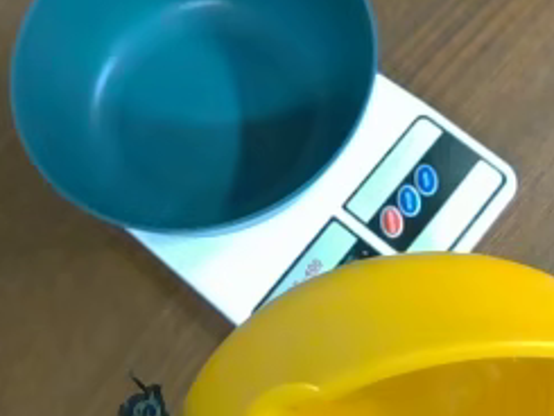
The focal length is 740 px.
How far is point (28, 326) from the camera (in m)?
0.405
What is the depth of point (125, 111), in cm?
39.5
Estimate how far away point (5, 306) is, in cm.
41.2
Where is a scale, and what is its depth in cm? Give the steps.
Position in the image: (410, 195)
Edge pixels: (208, 299), (466, 136)
Apparent span = √((466 - 208)² + (299 - 136)²) = 305 px
Actual span ≈ 15.8 cm
Depth = focal length × actual span / apparent span = 740 × 15.8 / 305 = 38.3 cm
